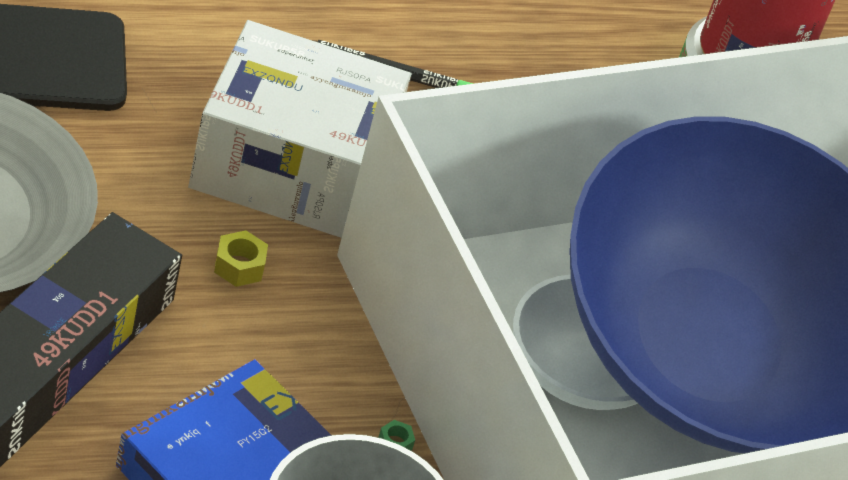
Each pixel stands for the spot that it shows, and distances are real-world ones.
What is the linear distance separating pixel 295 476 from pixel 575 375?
211mm

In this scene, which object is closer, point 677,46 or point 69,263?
point 69,263

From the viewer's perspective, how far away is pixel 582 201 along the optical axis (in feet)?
3.985

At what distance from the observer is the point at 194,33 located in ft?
4.607

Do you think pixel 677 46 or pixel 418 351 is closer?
pixel 418 351

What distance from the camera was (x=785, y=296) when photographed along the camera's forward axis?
1.291m

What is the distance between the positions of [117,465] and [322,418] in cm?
11.2

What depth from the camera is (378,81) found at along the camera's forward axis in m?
1.320

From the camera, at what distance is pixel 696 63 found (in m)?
1.291

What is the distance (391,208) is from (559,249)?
0.483 ft

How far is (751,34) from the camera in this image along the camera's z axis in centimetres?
138.8

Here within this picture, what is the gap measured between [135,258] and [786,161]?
35.0cm

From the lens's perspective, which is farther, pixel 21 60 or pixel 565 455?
pixel 21 60

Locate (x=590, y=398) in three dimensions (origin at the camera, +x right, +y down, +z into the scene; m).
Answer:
(0.085, 0.081, 1.232)

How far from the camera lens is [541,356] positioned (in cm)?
127.4

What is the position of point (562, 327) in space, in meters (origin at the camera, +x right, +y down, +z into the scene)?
(0.075, 0.047, 1.291)

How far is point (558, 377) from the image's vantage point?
1267mm
